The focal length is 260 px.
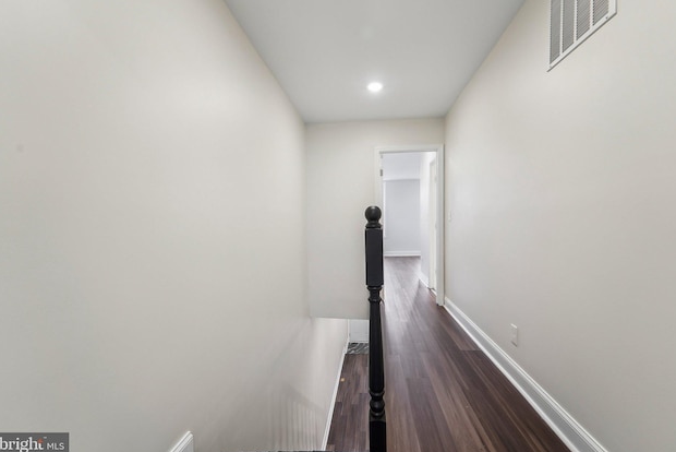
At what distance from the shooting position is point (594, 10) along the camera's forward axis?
1095 mm

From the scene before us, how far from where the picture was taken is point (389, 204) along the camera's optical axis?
899cm

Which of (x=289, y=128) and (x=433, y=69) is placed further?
(x=289, y=128)

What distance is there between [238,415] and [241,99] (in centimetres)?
196

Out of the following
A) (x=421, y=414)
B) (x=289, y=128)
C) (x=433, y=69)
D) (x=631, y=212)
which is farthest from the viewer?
(x=289, y=128)

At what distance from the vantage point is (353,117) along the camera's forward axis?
337 centimetres

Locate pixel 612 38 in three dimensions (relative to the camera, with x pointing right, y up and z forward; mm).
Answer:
(1100, 750, 1025)

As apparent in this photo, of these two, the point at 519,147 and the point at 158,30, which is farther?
the point at 519,147

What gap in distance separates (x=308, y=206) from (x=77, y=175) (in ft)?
9.42

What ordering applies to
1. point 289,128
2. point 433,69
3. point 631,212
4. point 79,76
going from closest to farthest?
point 79,76 < point 631,212 < point 433,69 < point 289,128

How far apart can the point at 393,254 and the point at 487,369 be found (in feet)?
23.0

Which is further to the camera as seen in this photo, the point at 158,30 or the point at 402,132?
the point at 402,132

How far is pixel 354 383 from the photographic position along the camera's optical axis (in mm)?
4487

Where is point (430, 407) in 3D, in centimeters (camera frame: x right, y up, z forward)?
(58, -113, 164)

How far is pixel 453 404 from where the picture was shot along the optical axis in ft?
5.40

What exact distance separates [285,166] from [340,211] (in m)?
1.13

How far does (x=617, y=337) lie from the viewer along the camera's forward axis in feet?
3.39

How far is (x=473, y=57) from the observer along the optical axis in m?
2.11

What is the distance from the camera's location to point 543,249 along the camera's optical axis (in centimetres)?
145

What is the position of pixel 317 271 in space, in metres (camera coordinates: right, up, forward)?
(-0.27, -0.62, 3.60)

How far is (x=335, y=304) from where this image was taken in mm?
3577

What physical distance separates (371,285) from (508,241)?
4.23ft

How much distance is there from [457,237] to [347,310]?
1.72m
